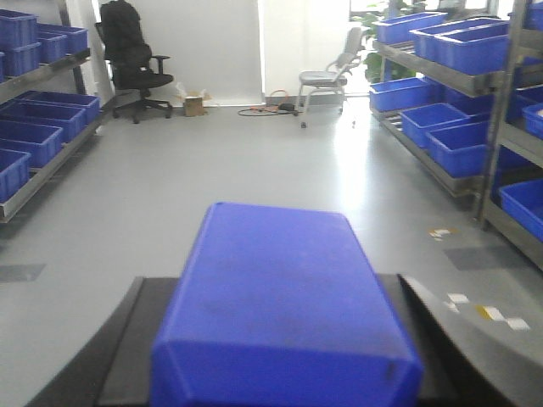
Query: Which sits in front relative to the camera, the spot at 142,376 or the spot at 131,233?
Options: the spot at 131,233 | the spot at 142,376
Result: the spot at 142,376
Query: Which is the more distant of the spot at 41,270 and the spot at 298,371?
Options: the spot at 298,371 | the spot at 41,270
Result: the spot at 41,270
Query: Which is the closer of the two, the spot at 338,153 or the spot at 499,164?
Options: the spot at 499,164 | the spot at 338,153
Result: the spot at 499,164
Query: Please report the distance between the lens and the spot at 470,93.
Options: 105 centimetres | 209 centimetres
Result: 209 centimetres
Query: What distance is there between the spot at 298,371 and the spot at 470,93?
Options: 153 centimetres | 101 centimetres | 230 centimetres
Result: 230 centimetres
